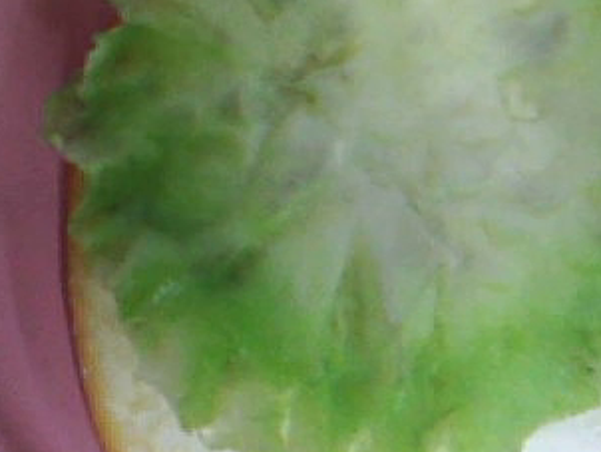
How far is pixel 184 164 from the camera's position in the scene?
14.1 cm

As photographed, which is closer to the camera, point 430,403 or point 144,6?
point 144,6

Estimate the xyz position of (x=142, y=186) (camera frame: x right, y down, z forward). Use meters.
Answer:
(-0.022, -0.006, 0.141)

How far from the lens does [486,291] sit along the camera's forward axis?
16.1cm

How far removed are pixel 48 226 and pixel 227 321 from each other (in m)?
0.031

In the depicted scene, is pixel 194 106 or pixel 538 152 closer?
pixel 194 106

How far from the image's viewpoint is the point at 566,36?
0.155m

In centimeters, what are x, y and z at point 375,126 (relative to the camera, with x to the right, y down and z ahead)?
(1.1, -1.5, 15.0)

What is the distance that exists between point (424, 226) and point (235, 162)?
0.108 feet

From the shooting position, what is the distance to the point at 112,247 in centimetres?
14.3

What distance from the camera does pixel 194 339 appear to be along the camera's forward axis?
149 millimetres

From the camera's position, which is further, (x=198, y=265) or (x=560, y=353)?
(x=560, y=353)

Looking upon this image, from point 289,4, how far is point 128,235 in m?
0.041

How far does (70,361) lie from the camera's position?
0.157 meters

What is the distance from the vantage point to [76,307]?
0.146m

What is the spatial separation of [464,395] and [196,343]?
45 millimetres

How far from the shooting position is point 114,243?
0.143m

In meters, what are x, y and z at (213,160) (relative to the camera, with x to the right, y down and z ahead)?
(-0.013, -0.009, 0.142)

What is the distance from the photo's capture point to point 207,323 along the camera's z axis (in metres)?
0.149
